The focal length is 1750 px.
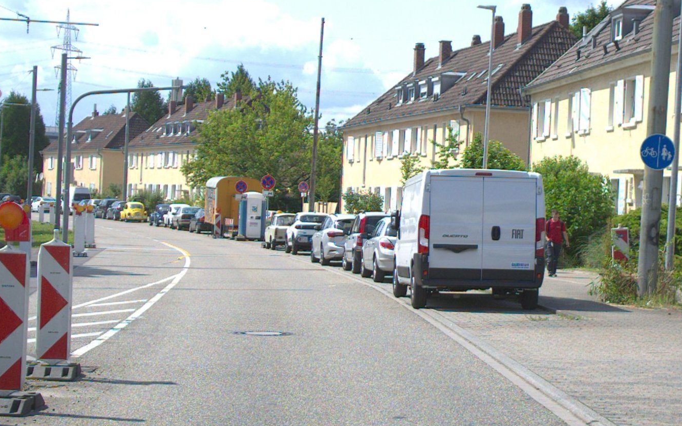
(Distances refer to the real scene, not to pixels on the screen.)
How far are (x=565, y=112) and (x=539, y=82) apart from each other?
579 inches

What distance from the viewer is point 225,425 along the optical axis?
1246 centimetres

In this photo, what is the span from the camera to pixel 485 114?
3019 inches

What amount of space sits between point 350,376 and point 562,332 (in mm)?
7113

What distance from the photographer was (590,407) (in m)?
14.1

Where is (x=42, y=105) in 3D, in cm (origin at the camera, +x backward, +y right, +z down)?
(-1297, -220, -79)

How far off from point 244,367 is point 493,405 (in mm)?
3602

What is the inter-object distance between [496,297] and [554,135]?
36836 millimetres

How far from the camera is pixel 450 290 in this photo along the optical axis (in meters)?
28.1

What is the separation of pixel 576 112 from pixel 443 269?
34.7 meters

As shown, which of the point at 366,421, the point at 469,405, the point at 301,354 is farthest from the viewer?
the point at 301,354

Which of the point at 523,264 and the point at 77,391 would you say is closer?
the point at 77,391

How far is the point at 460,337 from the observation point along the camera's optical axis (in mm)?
21807

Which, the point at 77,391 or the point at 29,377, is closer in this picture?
the point at 29,377

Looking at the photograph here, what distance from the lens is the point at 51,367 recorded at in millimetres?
15433

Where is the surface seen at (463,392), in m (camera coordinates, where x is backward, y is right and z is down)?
(-15.06, 1.05, 1.54)

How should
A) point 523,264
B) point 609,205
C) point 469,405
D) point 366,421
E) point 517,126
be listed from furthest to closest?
point 517,126, point 609,205, point 523,264, point 469,405, point 366,421

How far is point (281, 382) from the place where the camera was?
1560cm

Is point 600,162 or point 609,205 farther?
point 600,162

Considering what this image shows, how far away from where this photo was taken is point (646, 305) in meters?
28.5

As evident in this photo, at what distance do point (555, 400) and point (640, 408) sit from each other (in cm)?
75

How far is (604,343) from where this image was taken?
21.2 meters

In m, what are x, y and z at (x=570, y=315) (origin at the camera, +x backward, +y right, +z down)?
(-26.48, 3.47, 1.54)
